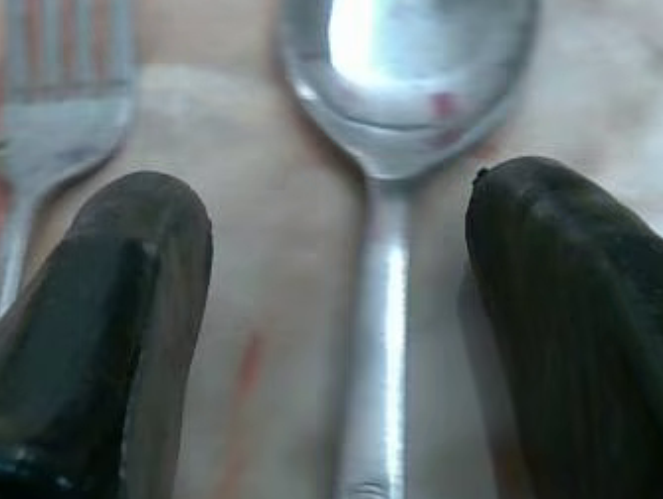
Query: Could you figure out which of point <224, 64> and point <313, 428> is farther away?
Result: point <224, 64>
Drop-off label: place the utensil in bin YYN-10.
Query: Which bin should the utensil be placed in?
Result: Bin YYN-10
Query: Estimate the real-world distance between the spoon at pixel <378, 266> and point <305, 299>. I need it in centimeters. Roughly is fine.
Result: 1
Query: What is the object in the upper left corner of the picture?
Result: It is a silver-coloured metal fork.
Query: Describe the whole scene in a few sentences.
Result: Two dark gripper fingers reach in from the bottom of the view, one on each side of a shiny metal spoon's handle. A metal fork lies to the left. Both utensils rest on a pale surface with some reddish marks, and the image is rather blurry.
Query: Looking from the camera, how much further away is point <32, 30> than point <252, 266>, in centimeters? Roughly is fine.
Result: 2
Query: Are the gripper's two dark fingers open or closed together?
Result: Open, with a gap between them
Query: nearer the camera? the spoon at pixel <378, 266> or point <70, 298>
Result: point <70, 298>
